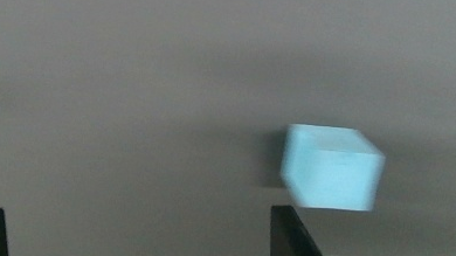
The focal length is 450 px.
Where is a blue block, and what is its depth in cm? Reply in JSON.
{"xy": [332, 167], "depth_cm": 40.6}
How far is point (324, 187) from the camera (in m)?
0.409
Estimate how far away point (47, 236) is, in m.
0.480
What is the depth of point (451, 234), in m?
0.503
